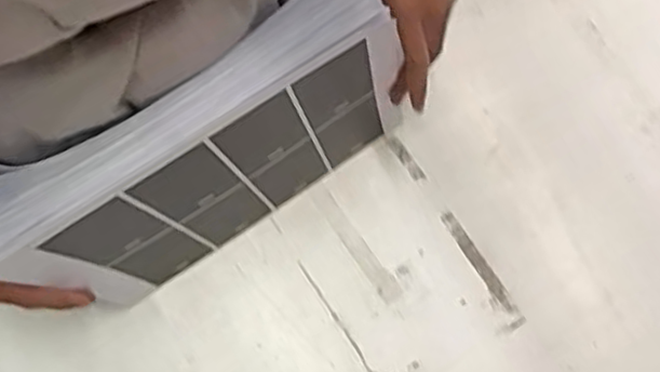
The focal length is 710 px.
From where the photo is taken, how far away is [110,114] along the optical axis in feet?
1.56

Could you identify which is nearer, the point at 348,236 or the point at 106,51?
the point at 106,51

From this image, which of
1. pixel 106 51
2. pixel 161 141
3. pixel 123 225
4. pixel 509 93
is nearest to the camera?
pixel 106 51

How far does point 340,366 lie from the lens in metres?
0.68

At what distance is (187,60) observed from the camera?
1.529 feet

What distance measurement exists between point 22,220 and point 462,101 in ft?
1.40

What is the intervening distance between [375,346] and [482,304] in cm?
11.2

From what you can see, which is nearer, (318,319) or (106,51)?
(106,51)

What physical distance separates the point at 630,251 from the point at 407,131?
253 mm

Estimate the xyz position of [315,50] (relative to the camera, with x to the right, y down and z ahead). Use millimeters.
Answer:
(-9, -95, 495)

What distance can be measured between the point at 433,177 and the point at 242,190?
20.3 centimetres

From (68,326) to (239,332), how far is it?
0.16 m

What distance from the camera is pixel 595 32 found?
72.1 centimetres

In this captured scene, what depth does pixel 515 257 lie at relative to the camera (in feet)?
2.25

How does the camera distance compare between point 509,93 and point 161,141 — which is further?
point 509,93

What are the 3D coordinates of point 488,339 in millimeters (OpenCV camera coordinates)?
(154, 148, 673)

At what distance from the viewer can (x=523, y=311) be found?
2.209ft

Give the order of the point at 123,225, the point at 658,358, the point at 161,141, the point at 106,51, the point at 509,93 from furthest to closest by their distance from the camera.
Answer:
the point at 509,93, the point at 658,358, the point at 123,225, the point at 161,141, the point at 106,51

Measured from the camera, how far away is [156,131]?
485 millimetres

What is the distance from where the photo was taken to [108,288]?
2.067 feet

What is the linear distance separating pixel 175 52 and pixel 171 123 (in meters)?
0.05

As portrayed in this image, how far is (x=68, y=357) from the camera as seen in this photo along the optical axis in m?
0.71

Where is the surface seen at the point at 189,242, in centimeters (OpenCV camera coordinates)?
(-12.4, 5.1, 65.2)
